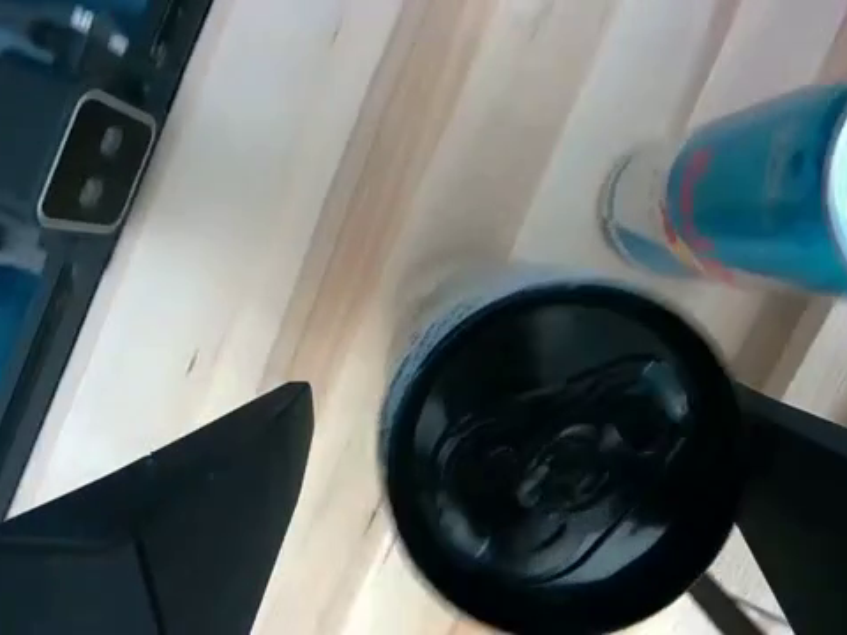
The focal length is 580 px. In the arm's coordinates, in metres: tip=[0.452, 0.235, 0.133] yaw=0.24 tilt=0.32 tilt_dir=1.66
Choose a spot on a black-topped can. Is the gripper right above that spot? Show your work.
Black-topped can: at (560, 448)
Where the gripper would land: (520, 416)
Gap right in the image ~ 0.003 m
Gap up in the image ~ -0.001 m
Image right, in the arm's axes = (cos(yaw), sin(yaw)) = (cos(0.24), sin(0.24)) = (0.971, 0.238)
Image up, in the arm's axes = (-sin(yaw), cos(yaw)) = (-0.238, 0.971)
Move = gap right * image right + gap up * image up = 0.003 * (0.971, 0.238) + (-0.001) * (-0.238, 0.971) = (0.003, 0.000) m
Goal = tip + move = (0.452, 0.235) + (0.003, 0.000) = (0.455, 0.235) m
Length of the move = sqrt(0.003**2 + 0.000**2) = 0.003 m
Lined up (within 0.02 m)? 0.003 < 0.02, so yes
